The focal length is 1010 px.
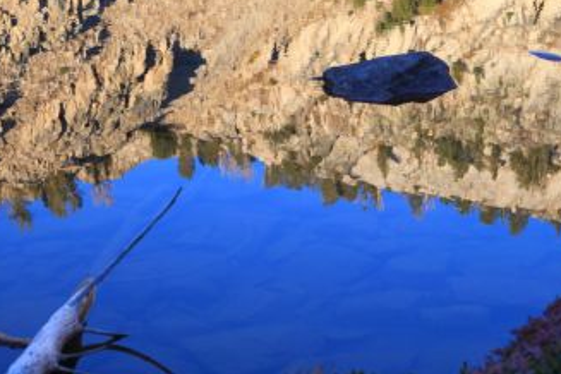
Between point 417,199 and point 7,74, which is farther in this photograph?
point 7,74

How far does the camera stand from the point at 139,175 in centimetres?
2013

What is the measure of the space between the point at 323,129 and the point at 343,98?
9.29ft

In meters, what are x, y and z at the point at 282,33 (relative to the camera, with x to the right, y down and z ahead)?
(0.06, -4.73, 30.90)

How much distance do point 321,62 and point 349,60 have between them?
79cm

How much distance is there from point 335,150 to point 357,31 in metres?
10.5

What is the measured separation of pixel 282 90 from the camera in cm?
2627

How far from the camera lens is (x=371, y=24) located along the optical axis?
31.6 m

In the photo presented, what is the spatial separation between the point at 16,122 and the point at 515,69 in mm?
13171

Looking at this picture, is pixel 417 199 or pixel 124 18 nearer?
pixel 417 199

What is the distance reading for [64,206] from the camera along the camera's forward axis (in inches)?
720

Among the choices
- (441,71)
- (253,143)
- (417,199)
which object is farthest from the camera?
(441,71)

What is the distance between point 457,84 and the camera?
26.0 meters

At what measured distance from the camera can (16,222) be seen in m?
17.7

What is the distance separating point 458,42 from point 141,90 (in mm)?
9901

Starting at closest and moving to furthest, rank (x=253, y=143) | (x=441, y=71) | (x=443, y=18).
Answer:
1. (x=253, y=143)
2. (x=441, y=71)
3. (x=443, y=18)

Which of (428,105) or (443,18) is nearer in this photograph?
(428,105)

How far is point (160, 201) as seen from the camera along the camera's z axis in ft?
61.5

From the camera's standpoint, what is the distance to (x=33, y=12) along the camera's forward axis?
108 ft

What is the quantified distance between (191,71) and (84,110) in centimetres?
455

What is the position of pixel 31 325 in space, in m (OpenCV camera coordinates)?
(-3.33, 1.85, 13.70)

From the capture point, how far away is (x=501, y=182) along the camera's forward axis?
1935 centimetres

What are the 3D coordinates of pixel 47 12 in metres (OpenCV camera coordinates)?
(-7.59, -5.68, 33.07)
